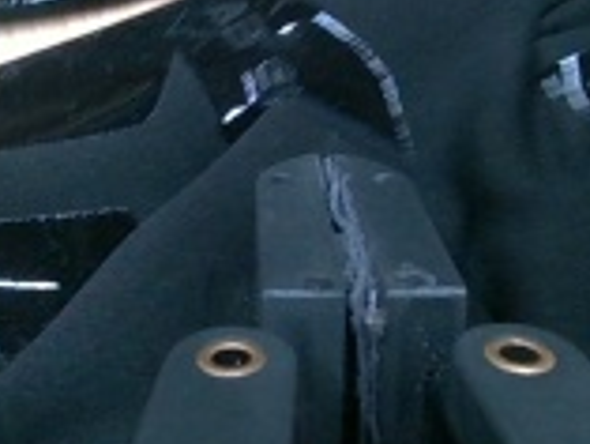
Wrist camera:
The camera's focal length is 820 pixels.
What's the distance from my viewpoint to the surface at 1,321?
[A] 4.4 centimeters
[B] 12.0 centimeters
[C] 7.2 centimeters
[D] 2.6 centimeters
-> B
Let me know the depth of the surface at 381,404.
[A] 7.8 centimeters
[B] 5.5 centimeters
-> A
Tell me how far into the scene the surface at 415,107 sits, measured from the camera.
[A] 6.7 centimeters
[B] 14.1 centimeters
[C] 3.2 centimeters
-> B
